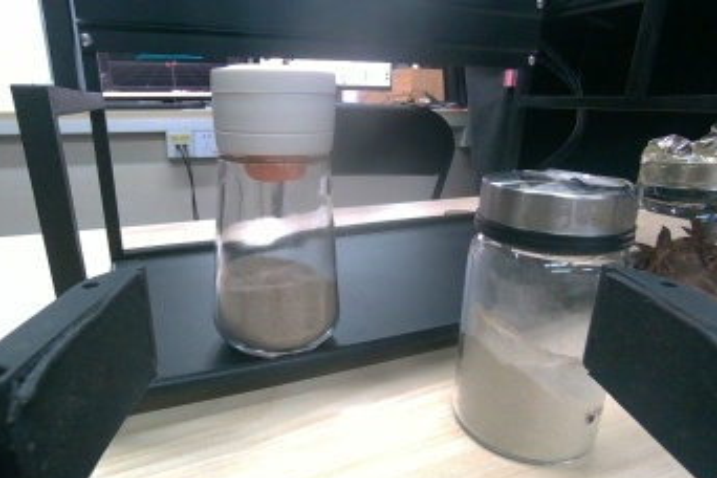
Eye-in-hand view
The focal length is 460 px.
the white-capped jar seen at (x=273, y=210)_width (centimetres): 6.1
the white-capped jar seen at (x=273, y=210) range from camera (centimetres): 22.3
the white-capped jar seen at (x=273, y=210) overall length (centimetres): 14.2
